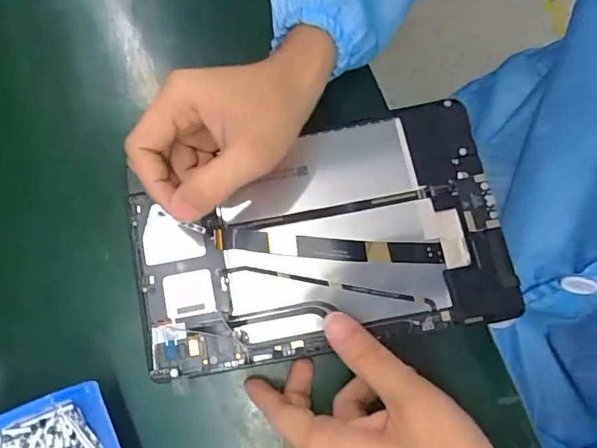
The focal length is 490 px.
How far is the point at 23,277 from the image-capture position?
33.6 cm

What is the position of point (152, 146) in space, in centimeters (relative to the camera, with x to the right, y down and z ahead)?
(-8.4, -4.4, 26.7)

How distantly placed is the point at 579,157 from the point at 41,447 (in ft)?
1.27

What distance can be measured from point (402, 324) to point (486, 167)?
183 mm

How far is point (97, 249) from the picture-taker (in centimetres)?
35.0

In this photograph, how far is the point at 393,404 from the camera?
247 millimetres

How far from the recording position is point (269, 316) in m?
0.32

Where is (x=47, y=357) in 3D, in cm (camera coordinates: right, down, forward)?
(-18.3, 9.7, 33.3)

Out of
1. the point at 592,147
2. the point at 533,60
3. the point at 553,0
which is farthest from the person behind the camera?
the point at 553,0

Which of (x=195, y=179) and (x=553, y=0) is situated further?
(x=553, y=0)

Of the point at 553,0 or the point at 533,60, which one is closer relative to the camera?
the point at 533,60

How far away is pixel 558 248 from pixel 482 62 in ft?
3.40

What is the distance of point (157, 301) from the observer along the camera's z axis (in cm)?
32.0

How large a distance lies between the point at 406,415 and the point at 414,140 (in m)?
0.18

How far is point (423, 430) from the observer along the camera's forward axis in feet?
0.78

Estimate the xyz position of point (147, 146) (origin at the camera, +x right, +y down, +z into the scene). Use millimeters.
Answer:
(-86, -44, 266)

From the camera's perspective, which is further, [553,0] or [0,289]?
[553,0]

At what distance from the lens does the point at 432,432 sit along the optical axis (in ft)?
0.78

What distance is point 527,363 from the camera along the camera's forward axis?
44.7 centimetres

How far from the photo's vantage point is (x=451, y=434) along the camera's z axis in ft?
0.78

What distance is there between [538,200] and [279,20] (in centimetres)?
21.4

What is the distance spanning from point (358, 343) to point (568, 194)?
0.17 m

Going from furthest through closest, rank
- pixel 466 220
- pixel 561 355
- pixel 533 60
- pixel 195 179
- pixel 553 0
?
pixel 553 0 → pixel 533 60 → pixel 561 355 → pixel 466 220 → pixel 195 179
